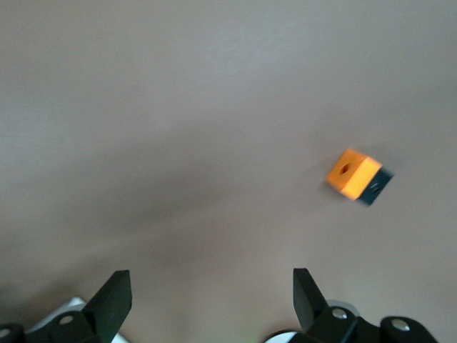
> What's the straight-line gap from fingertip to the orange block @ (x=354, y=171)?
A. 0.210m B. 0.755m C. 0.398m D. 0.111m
C
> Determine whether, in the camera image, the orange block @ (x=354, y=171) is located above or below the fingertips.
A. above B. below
A
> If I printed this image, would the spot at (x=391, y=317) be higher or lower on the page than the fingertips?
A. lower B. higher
A
